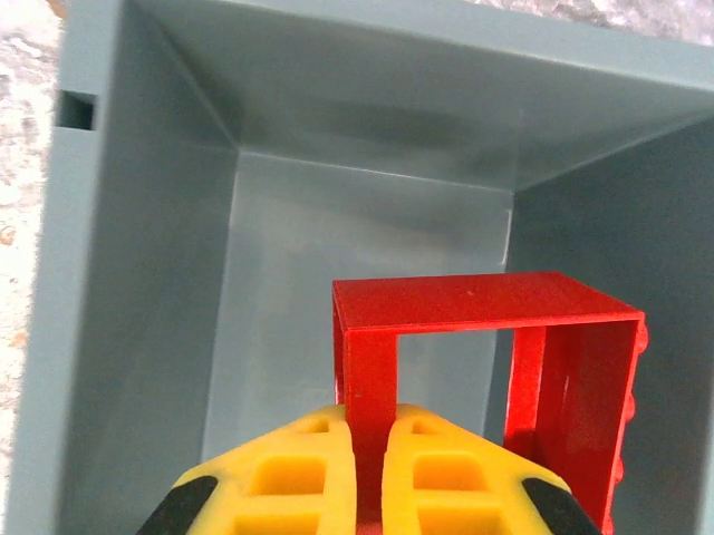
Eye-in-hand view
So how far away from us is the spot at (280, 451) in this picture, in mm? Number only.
70

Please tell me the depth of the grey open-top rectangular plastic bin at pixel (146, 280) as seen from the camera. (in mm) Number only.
110

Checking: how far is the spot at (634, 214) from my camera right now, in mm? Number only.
126

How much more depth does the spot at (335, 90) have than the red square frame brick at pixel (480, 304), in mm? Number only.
31

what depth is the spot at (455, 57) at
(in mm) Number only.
94

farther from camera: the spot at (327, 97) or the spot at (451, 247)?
spot at (451, 247)

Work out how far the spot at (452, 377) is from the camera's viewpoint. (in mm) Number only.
203

